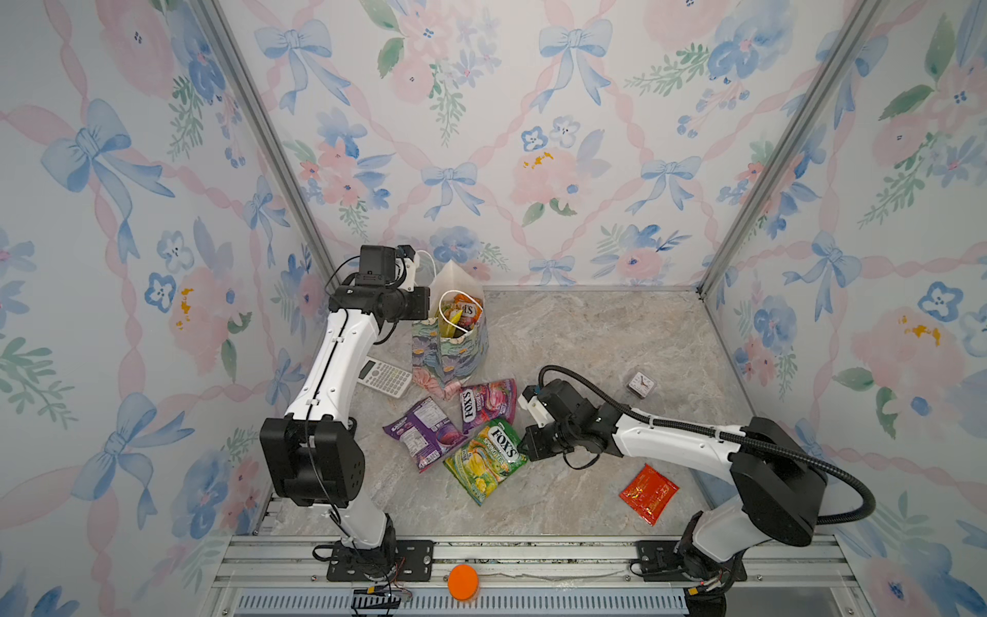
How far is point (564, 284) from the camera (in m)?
1.271
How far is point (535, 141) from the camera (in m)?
0.920
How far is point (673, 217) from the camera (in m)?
1.068
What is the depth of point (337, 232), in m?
1.106
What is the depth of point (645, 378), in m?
1.004
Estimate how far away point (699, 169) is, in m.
0.968
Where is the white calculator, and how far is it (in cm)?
(392, 380), 100.1 cm
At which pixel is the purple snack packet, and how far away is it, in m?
(426, 431), 0.891 m
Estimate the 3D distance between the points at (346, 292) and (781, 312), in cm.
98.4
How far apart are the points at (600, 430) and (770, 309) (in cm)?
67.4
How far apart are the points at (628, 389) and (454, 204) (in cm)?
67.4
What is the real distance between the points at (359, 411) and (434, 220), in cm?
55.4
